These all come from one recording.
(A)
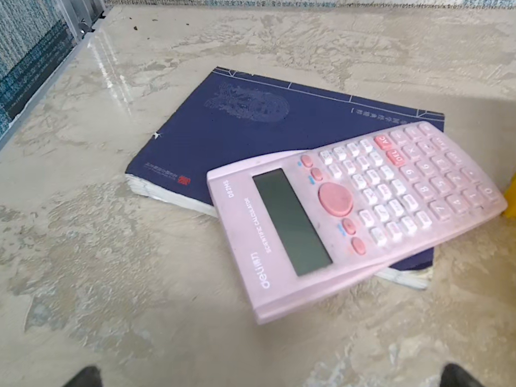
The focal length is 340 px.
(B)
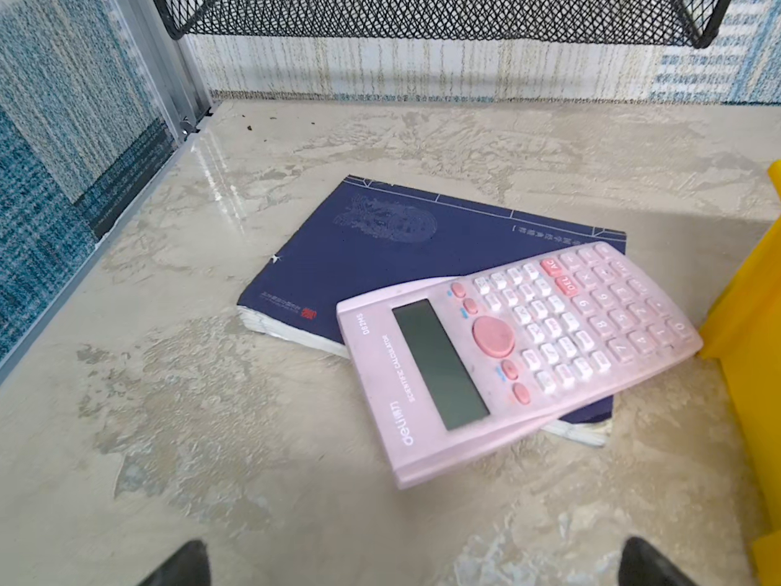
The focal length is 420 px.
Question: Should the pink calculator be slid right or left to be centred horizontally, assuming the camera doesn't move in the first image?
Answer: Left

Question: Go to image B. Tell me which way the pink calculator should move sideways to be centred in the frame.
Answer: Left

